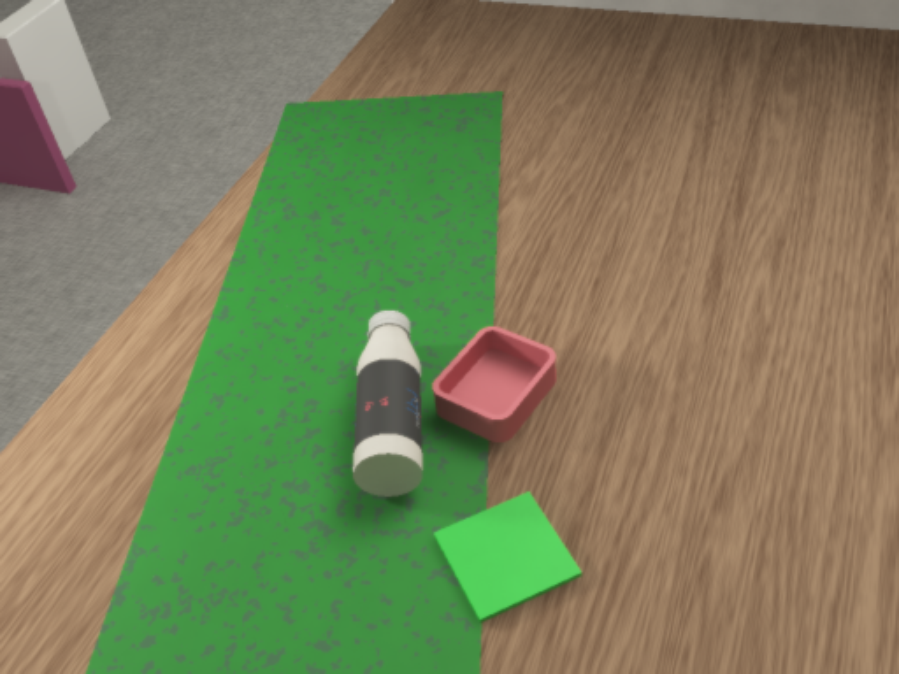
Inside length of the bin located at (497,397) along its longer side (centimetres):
6.6 centimeters
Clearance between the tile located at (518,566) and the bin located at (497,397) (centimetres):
4.6 centimeters
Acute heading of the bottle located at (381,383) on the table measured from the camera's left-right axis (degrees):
88 deg
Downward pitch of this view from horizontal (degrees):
44 deg
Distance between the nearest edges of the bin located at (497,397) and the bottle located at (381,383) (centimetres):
0.8 centimeters
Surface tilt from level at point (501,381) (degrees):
0 deg
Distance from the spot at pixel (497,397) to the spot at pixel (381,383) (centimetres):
8.4 centimeters
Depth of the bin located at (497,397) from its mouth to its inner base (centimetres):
1.9 centimeters
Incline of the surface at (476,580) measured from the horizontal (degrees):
0 deg
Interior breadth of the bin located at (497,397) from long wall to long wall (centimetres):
5.2 centimeters
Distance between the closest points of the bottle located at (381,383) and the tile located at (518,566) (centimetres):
3.4 centimeters
